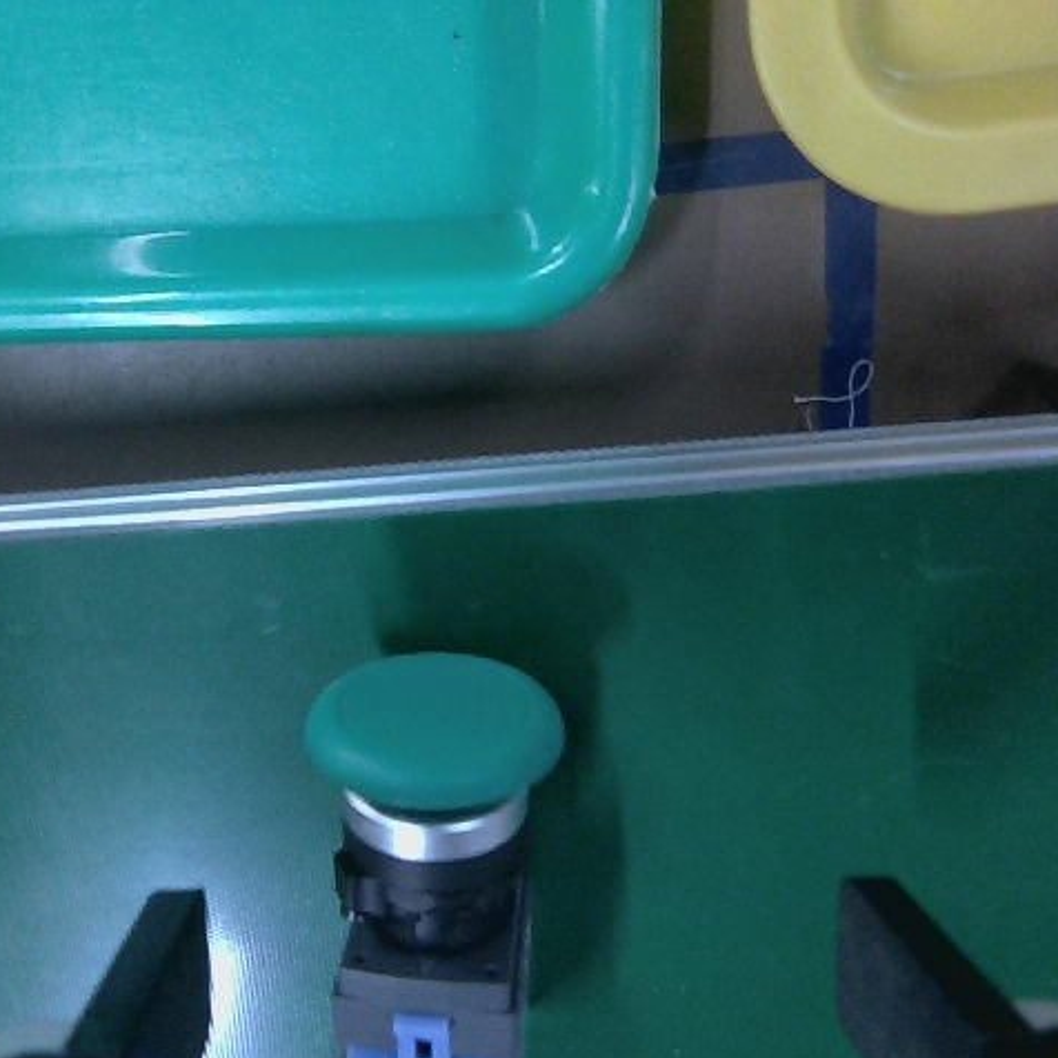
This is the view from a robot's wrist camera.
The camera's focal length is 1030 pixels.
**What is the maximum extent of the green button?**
about 4.0 cm

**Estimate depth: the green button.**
about 15.8 cm

